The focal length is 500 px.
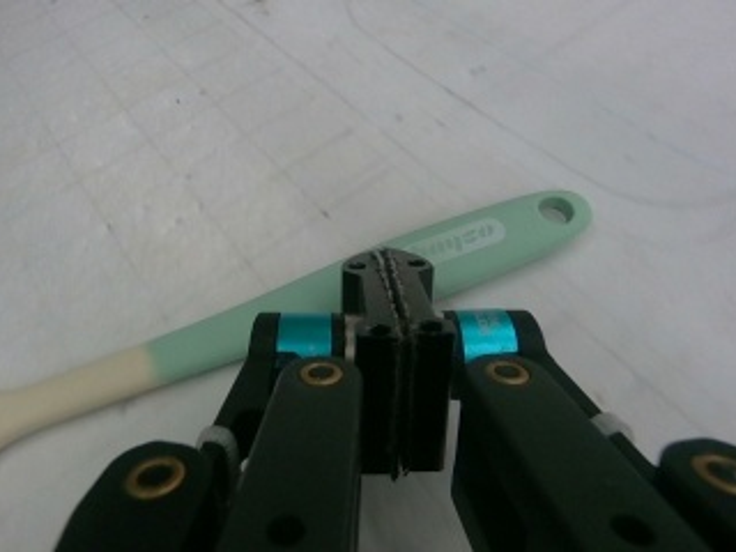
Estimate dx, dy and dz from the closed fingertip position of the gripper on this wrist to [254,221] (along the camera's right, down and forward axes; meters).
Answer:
(-0.030, -0.021, 0.017)

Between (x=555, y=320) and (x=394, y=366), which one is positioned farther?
(x=555, y=320)

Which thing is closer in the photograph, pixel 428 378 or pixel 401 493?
pixel 428 378

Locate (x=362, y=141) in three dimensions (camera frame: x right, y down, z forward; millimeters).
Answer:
(-2, -39, 143)

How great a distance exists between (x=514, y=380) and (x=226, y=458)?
0.124 feet

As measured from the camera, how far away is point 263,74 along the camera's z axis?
16.1cm

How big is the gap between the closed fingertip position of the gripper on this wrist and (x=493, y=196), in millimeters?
45

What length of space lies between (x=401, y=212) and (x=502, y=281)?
0.103 feet

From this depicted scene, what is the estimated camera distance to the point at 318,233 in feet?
0.417

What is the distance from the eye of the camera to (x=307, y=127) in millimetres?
148

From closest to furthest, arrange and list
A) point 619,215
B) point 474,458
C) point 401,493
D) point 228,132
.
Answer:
point 474,458 < point 401,493 < point 619,215 < point 228,132

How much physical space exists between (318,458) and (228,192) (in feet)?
0.327

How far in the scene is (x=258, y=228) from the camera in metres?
0.129

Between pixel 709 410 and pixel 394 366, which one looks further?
pixel 709 410

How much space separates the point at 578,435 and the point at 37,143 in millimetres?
170

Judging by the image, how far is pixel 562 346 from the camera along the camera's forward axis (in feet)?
0.358

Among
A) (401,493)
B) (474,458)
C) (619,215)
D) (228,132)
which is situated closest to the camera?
(474,458)

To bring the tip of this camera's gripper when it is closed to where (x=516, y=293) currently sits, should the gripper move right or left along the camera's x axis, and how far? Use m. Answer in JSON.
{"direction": "right", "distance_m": 0.033}

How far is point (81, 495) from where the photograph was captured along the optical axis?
0.096 meters

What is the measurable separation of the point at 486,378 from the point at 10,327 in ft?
0.378

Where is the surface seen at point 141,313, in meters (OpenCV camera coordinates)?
(-0.055, 0.009, 0.117)

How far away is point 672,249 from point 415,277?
71mm

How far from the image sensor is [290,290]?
0.335ft

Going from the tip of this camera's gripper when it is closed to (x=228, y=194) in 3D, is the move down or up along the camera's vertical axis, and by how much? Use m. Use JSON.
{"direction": "up", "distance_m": 0.029}

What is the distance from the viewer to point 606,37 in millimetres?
162

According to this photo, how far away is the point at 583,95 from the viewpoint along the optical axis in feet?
0.488

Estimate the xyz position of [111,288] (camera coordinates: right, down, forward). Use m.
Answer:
(-0.065, 0.003, 0.121)
